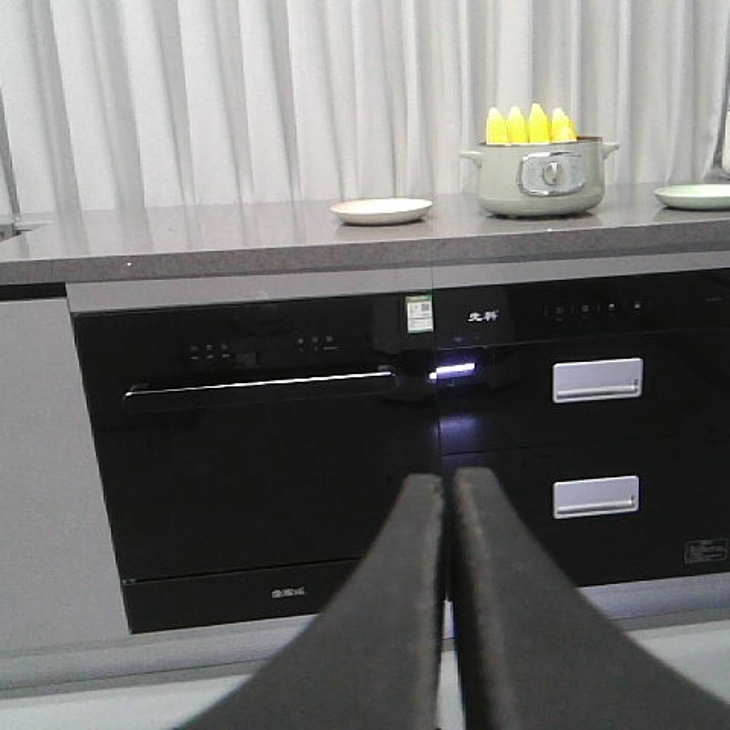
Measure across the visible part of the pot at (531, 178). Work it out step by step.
Actual span ≈ 22.7 cm
Edge pixels: (478, 182), (602, 174)
Apparent span = √((602 − 478)² + (182 − 174)²) = 124 px
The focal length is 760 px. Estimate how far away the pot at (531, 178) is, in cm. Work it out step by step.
Distance = focal length × actual span / apparent span = 760 × 22.7 / 124 = 139.1 cm
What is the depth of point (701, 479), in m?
1.456
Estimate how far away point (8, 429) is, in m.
1.264
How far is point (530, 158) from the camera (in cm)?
132.9
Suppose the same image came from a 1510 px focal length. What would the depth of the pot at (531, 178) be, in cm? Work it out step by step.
Distance = focal length × actual span / apparent span = 1510 × 22.7 / 124 = 276.4 cm
